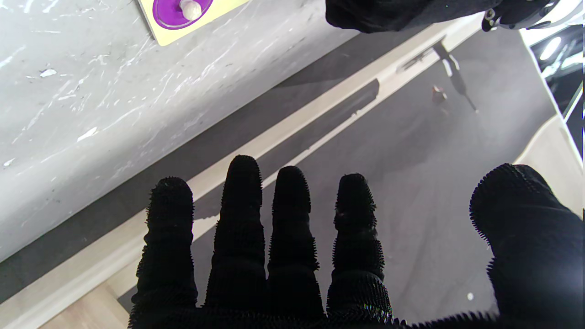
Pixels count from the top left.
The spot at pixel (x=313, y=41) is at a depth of 46.8 centimetres.
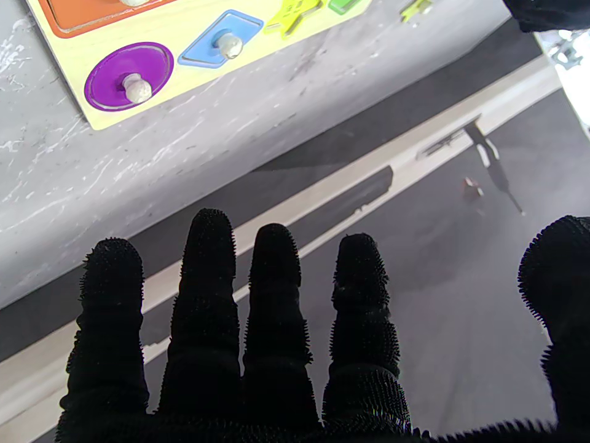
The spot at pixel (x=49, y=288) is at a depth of 40.2 centimetres.
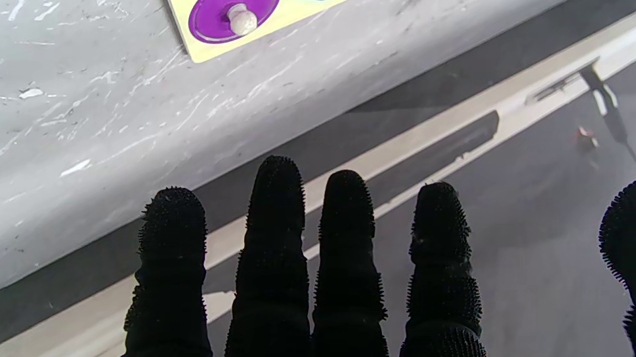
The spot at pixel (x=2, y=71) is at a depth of 14.4 centimetres.
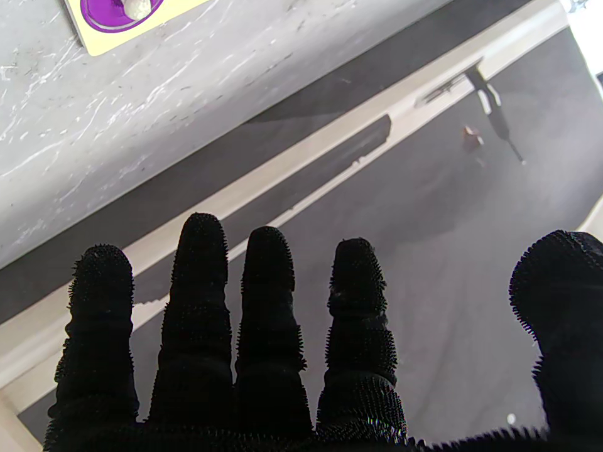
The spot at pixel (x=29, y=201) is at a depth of 28.1 centimetres.
